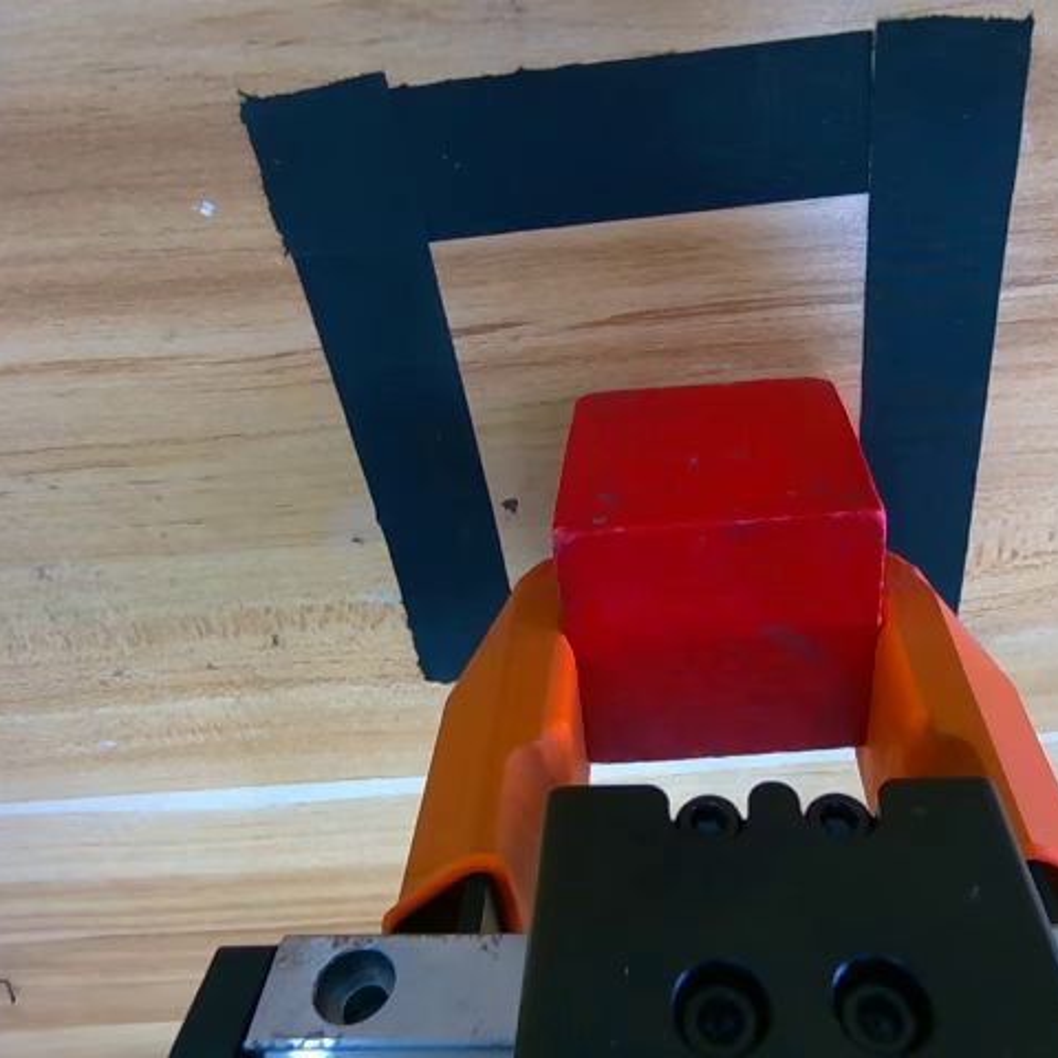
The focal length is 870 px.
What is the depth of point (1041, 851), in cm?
8.5
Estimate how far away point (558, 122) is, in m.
0.114
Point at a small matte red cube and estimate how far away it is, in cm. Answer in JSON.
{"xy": [719, 512], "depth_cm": 10.8}
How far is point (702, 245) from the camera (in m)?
0.124
